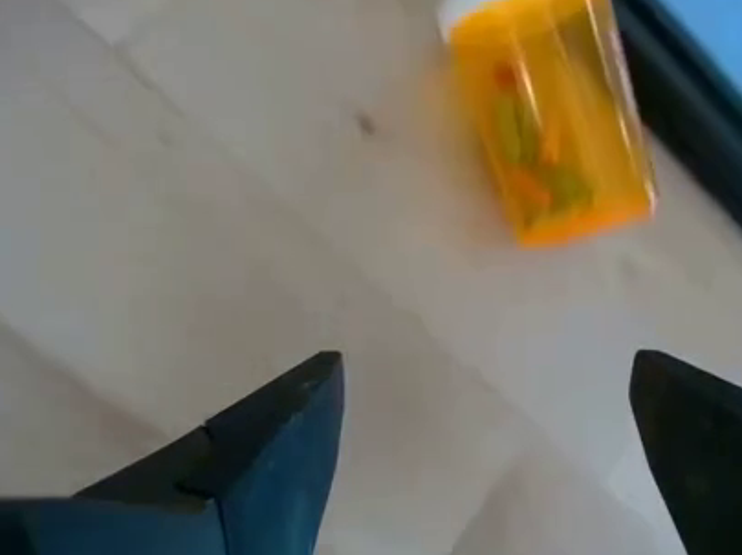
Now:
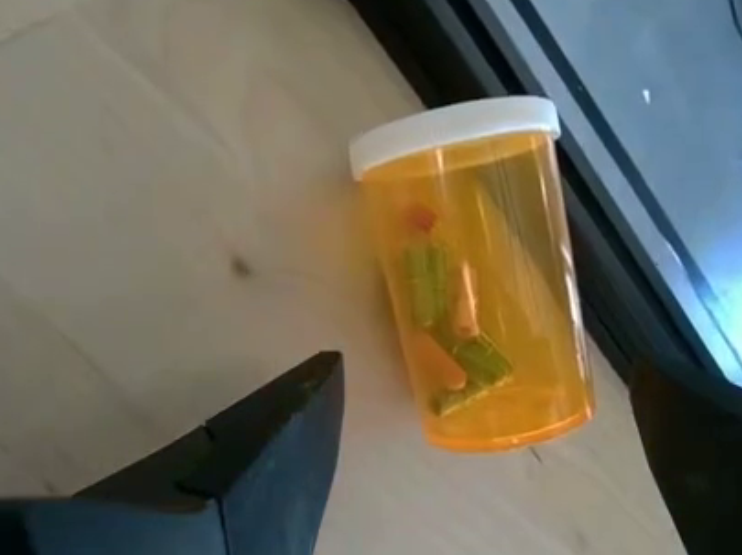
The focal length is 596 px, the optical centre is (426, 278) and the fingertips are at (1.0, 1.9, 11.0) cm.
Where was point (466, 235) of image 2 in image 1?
[536, 77]
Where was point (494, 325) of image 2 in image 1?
[571, 156]
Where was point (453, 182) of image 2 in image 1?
[519, 29]
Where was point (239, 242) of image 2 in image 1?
[361, 106]
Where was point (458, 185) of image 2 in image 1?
[524, 31]
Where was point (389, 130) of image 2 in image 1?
out of view
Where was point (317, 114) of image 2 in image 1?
out of view
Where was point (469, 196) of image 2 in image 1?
[534, 40]
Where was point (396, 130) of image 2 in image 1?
out of view
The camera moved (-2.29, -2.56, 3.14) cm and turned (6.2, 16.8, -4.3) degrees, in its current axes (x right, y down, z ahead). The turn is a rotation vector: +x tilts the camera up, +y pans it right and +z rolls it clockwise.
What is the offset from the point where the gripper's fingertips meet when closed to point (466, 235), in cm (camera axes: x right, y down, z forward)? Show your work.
Same point in image 1: (536, 77)
Lens distortion: small
Corrected for the turn = (536, 77) rotated by (-6.2, -16.8, 4.3) degrees = (371, 151)
Shift in x = 371 − 466 = -95 px
Pixels from centre = 371 − 426 = -55 px
Depth = (focal length × move right − pixels from centre × move ahead) ÷ shift = (596 × (-2.29) − (-55) × 3.14) ÷ (-95) = (-1364.84 − (-172.7)) ÷ (-95) = -1192.14 ÷ (-95) = 12.5 cm
Right of the camera = (x − centre x) × depth ÷ focal length = (466 − 426) × 12.5 ÷ 596 = 0.8 cm
Down from the camera = (y − centre y) × depth ÷ focal length = (235 − 278) × 12.5 ÷ 596 = -0.9 cm
From the fingertips = (right, down, depth) − fingertips = (0.8, -0.9, 12.5) − (1.0, 1.9, 11.0) = (-0.2, -2.8, 1.5) cm
Between the fingers? no
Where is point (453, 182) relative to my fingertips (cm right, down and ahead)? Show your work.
Same point in image 1: (519, 29)
Lens distortion: small
Corrected for the turn = (519, 29) rotated by (-6.2, -16.8, 4.3) degrees = (358, 104)
Shift in x = 358 − 453 = -95 px
Pixels from centre = 358 − 426 = -68 px
Depth = (focal length × move right − pixels from centre × move ahead) ÷ shift = (596 × (-2.29) − (-68) × 3.14) ÷ (-95) = (-1364.84 − (-213.52)) ÷ (-95) = -1151.32 ÷ (-95) = 12.1 cm
Right of the camera = (x − centre x) × depth ÷ focal length = (453 − 426) × 12.1 ÷ 596 = 0.5 cm
Down from the camera = (y − centre y) × depth ÷ focal length = (182 − 278) × 12.1 ÷ 596 = -1.9 cm
From the fingertips = (right, down, depth) − fingertips = (0.5, -1.9, 12.1) − (1.0, 1.9, 11.0) = (-0.5, -3.8, 1.1) cm
Between the fingers? no
